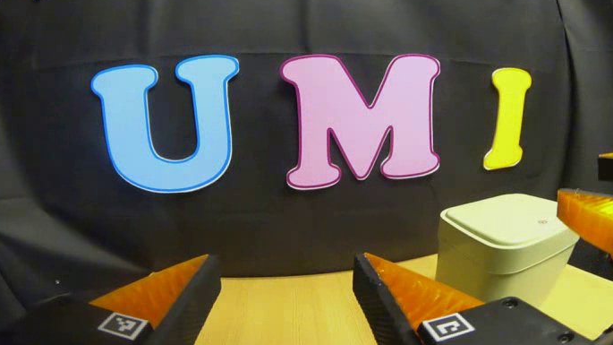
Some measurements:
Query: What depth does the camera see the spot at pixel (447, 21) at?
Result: From where the picture was taken, the spot at pixel (447, 21) is about 55.8 centimeters away.
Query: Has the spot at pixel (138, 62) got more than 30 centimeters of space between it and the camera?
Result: yes
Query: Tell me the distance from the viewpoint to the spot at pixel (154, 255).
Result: The spot at pixel (154, 255) lies at roughly 65.2 centimeters from the camera.
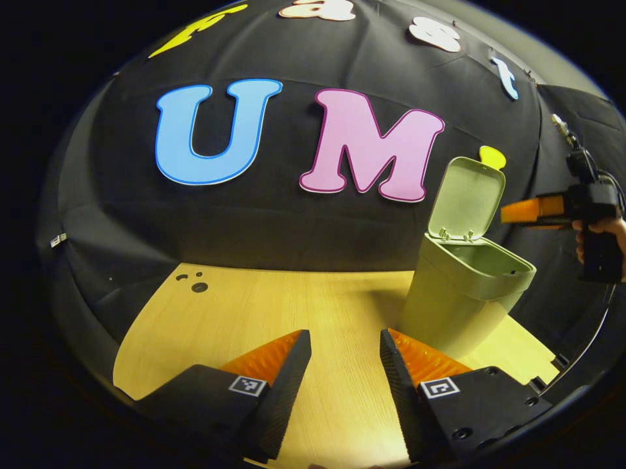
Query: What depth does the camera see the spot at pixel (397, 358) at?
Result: From where the picture was taken, the spot at pixel (397, 358) is about 9.1 centimeters away.
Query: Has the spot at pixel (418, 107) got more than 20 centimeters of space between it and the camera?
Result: yes
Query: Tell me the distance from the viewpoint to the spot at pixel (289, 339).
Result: The spot at pixel (289, 339) lies at roughly 12.6 centimeters from the camera.
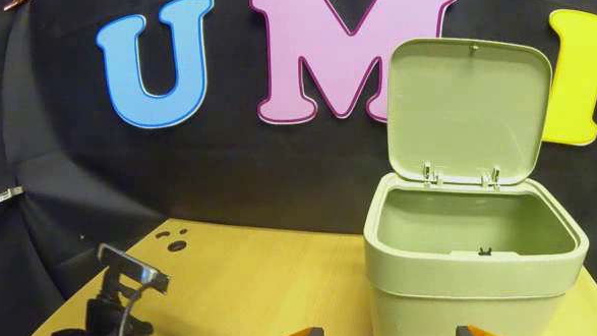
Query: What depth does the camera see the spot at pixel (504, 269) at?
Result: From where the picture was taken, the spot at pixel (504, 269) is about 19.0 centimeters away.
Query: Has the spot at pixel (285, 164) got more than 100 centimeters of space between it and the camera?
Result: no
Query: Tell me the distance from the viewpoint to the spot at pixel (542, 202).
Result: The spot at pixel (542, 202) lies at roughly 29.2 centimeters from the camera.
